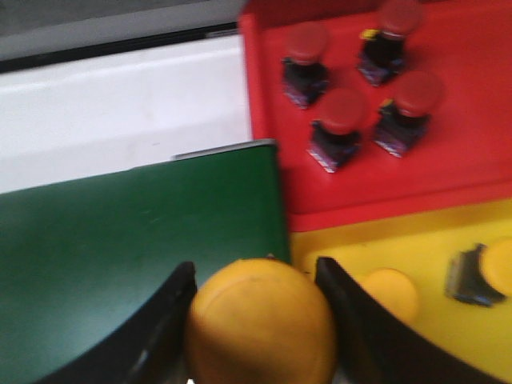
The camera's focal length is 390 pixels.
**Measure the width of the red button seen at 306,42 from the image.**
approximately 33 millimetres

**Could you estimate how far the red tray seen at 459,166 is from the camera?**
approximately 344 millimetres

**How far is the yellow tray seen at 417,244 from where the picture was taken?**
approximately 323 millimetres

